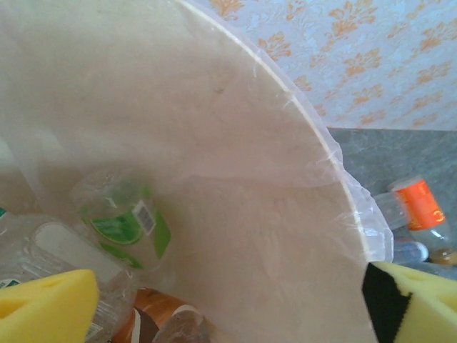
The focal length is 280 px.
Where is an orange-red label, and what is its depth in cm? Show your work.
Pixel: (427, 216)
Opposite edges: (411, 185), (429, 228)
Apparent span = √((429 - 411)² + (228 - 185)²) = 47 px
True span ≈ 7.6 cm
Depth = focal length × true span / apparent span = 280 × 7.6 / 47 = 45.3 cm
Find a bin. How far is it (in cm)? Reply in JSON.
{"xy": [146, 85], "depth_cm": 16.9}
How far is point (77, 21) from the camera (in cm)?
13.9
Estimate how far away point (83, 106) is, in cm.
19.2
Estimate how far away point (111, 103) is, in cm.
18.8
